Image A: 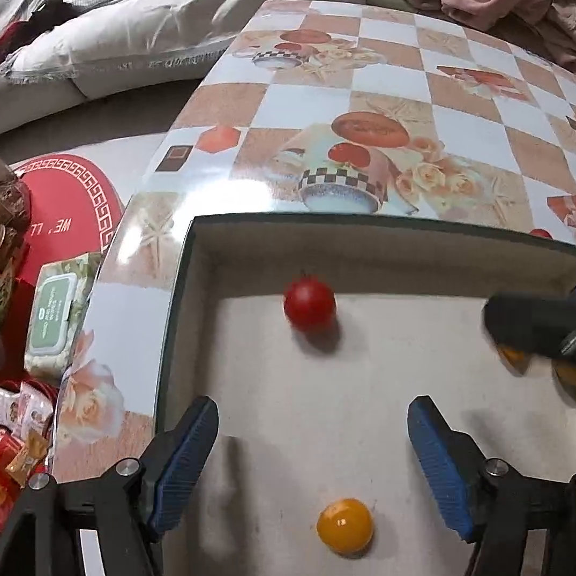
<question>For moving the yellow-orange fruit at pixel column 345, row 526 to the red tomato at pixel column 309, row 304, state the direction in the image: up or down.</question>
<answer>up</answer>
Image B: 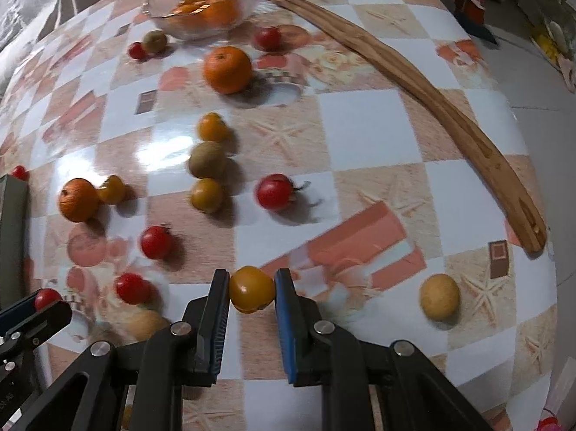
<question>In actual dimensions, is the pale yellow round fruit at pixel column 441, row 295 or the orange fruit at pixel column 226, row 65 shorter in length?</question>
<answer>the pale yellow round fruit</answer>
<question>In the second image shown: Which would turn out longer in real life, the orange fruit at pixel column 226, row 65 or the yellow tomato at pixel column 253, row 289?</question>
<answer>the orange fruit</answer>
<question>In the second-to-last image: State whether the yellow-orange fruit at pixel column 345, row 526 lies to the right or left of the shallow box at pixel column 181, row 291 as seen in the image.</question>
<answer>right</answer>
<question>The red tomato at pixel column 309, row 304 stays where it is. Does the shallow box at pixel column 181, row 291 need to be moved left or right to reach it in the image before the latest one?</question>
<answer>right</answer>
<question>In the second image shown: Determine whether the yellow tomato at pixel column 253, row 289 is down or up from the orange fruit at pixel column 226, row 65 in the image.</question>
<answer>down</answer>
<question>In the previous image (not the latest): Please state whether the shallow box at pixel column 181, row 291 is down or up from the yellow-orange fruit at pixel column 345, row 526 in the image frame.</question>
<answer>up</answer>
